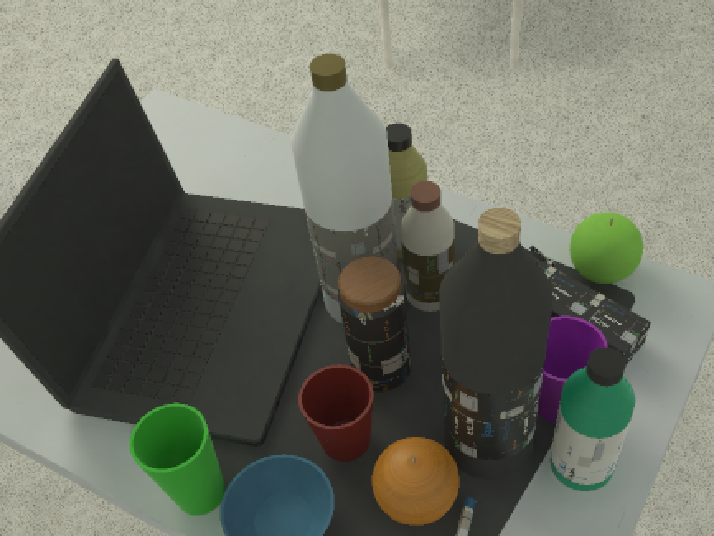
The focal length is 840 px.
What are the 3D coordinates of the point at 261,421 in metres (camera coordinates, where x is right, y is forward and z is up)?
(-0.097, 0.846, -0.156)

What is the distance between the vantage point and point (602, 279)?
89.8 cm

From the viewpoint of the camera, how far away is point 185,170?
3.677 ft

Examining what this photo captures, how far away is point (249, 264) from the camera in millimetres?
985

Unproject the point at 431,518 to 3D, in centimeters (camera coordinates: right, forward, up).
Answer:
(6.6, 73.2, -22.4)

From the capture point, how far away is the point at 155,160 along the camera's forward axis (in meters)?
1.011

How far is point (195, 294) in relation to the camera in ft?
3.161

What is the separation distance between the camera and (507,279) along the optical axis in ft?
1.959

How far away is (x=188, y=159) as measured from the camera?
1135 mm

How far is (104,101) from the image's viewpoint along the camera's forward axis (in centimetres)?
91.5

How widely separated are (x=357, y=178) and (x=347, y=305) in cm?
11.6

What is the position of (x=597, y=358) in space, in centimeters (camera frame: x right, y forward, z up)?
(19.5, 66.3, -7.3)

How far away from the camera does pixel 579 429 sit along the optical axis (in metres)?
0.694
